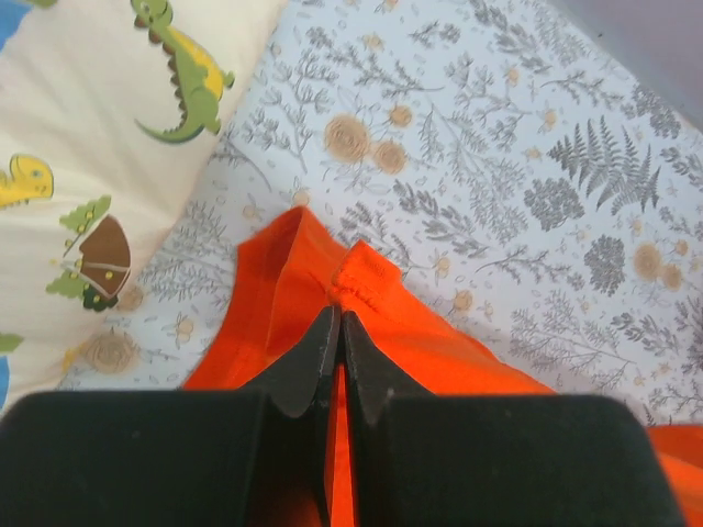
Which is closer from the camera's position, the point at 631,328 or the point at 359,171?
the point at 359,171

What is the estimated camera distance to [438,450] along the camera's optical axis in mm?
31

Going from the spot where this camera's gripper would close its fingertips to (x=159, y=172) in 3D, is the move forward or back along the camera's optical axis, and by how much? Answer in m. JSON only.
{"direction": "forward", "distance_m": 0.122}

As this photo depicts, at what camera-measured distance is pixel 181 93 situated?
27.3cm

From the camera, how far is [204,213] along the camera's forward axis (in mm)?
321

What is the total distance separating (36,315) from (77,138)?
0.106 meters

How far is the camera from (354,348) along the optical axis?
10.4cm

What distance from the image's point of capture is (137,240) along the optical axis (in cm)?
27.1

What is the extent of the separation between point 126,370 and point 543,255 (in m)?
0.377

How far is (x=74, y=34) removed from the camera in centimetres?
23.9

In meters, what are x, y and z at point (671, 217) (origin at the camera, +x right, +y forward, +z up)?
(0.369, 0.478, 0.056)

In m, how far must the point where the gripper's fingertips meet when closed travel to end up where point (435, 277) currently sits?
0.246

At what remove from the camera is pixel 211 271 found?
321 mm

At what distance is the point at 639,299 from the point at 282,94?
422mm

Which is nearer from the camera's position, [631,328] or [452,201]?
[452,201]

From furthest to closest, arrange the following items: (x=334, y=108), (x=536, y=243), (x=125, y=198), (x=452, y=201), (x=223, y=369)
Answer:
(x=536, y=243) → (x=452, y=201) → (x=334, y=108) → (x=223, y=369) → (x=125, y=198)

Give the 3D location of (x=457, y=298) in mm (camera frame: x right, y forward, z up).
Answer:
(103, 387, -27)

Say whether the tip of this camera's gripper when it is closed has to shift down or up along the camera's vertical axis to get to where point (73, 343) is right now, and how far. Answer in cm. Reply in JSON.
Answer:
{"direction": "down", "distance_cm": 2.9}

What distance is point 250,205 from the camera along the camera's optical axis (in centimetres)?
33.2

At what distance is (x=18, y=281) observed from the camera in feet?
0.787

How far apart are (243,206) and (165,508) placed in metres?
0.315

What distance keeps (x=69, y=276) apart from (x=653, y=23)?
57.6cm

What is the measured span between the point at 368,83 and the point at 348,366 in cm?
32.7

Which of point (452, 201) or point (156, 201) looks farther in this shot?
point (452, 201)

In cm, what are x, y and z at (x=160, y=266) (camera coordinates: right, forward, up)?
(-13.1, 31.0, 0.1)

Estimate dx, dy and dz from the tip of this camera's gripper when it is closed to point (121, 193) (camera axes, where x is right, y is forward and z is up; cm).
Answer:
(-13.5, 11.4, 6.3)

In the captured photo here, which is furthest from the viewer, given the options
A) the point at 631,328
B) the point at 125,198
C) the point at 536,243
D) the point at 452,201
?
the point at 631,328
